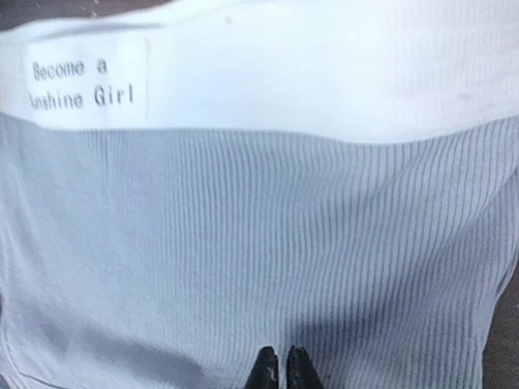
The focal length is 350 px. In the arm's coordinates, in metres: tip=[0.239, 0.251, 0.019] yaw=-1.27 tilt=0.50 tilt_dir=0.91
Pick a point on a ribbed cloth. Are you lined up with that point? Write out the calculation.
Ribbed cloth: at (138, 261)
Spot straight below the gripper: (290, 347)
Gap right in the image: about -0.058 m
Gap up in the image: about 0.023 m
Image right, in the arm's axes = (cos(yaw), sin(yaw)) = (cos(-1.27), sin(-1.27)) = (0.296, -0.955)
Image up, in the arm's axes = (-sin(yaw), cos(yaw)) = (0.955, 0.296)
Move = gap right * image right + gap up * image up = -0.058 * (0.296, -0.955) + 0.023 * (0.955, 0.296) = (0.005, 0.062) m
New position = tip + move = (0.239, 0.251) + (0.005, 0.062) = (0.244, 0.313) m
Length of the move = sqrt(0.005^2 + 0.062^2) = 0.062 m
Lined up (within 0.02 m)? 0.062 >= 0.02, so no
